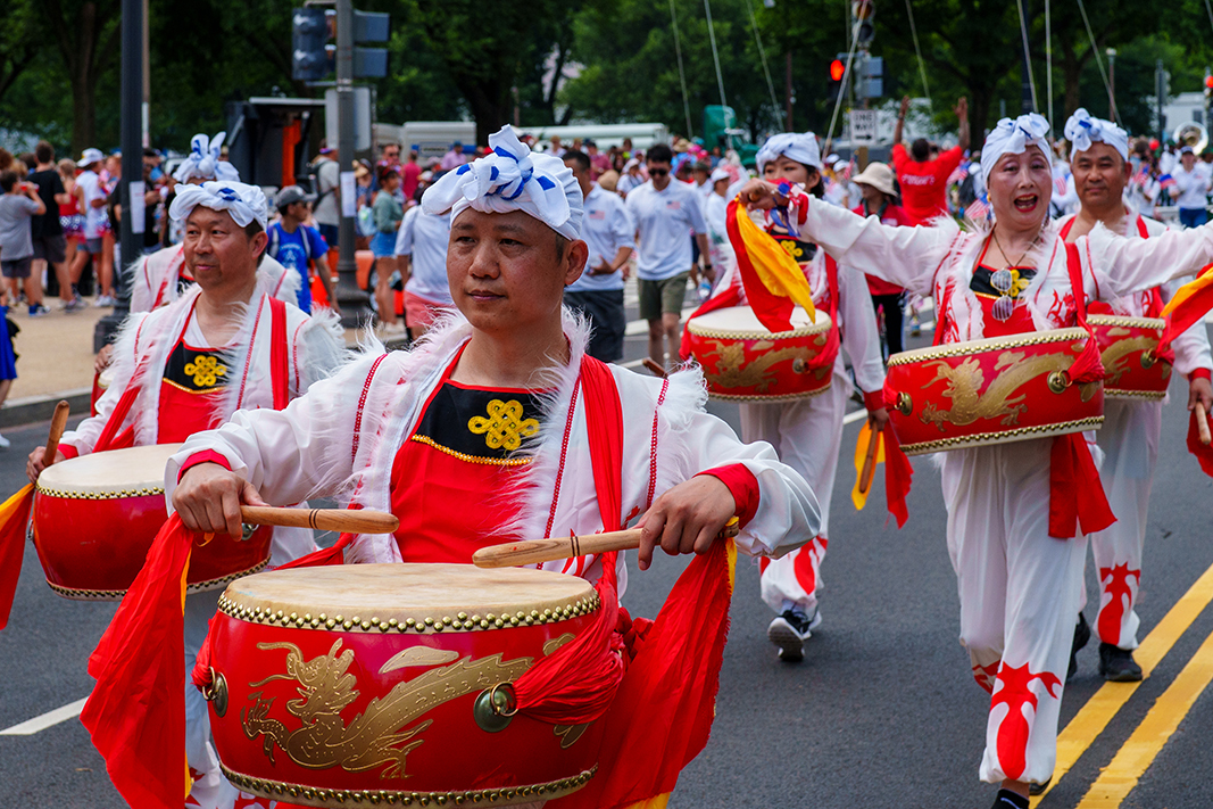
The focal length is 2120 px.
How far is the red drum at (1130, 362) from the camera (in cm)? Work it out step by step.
Edge pixels: (1129, 315), (1129, 399)
Physical size ≈ 27.2 cm
Apparent size = 399 - 315 = 84 px
Depth = focal length · physical size / apparent size = 2120 · 27.2 / 84 = 686.5 cm
